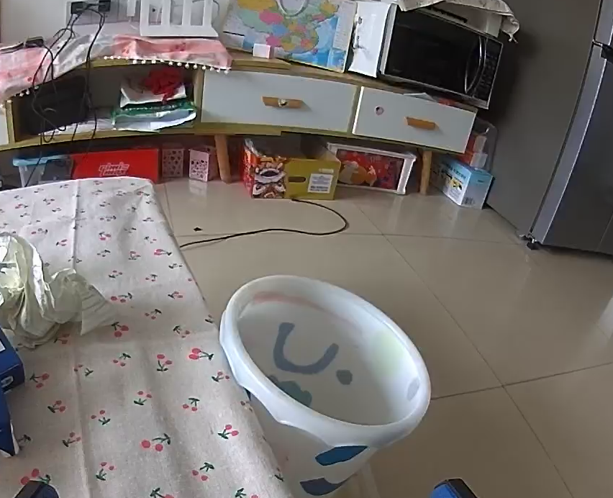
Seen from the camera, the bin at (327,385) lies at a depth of 468 mm.
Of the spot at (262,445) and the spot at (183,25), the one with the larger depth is the spot at (183,25).
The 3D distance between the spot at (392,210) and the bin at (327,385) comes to 1064 mm.
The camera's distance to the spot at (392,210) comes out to 1461 mm.
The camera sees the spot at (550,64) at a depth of 1308 mm.
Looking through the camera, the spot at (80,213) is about 456 mm away.
